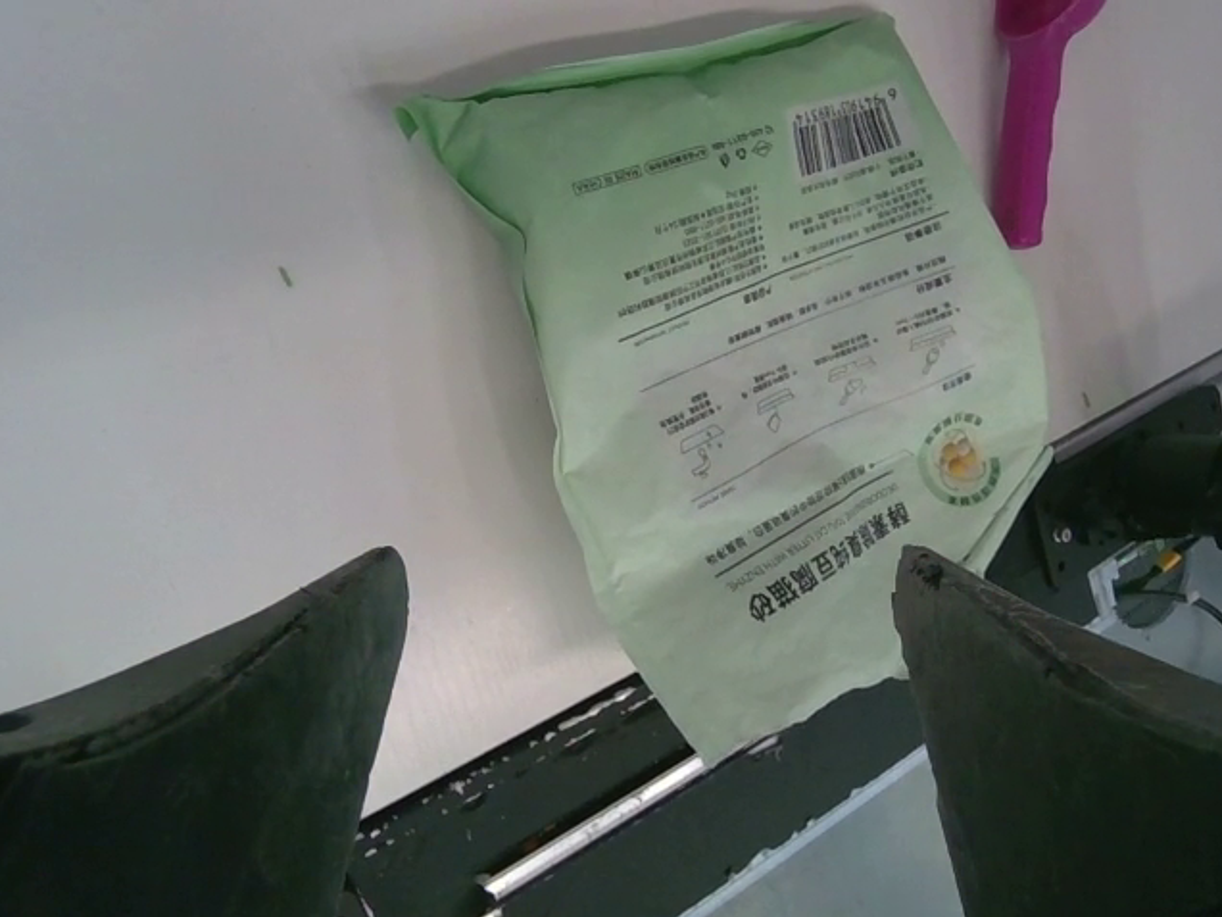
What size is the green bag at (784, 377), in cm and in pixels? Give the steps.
True size ≈ 28.5 cm
Edges: (651, 54), (900, 658)
Size in pixels = √((900 − 651)² + (658 − 54)²) = 653 px
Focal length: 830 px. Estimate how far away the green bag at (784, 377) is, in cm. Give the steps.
Depth = focal length × true size / size in pixels = 830 × 28.5 / 653 = 36.2 cm
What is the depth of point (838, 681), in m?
0.35
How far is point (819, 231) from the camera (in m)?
0.37
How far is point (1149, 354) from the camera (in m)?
0.56
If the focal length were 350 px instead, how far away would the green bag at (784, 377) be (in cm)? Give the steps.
Depth = focal length × true size / size in pixels = 350 × 28.5 / 653 = 15.3 cm
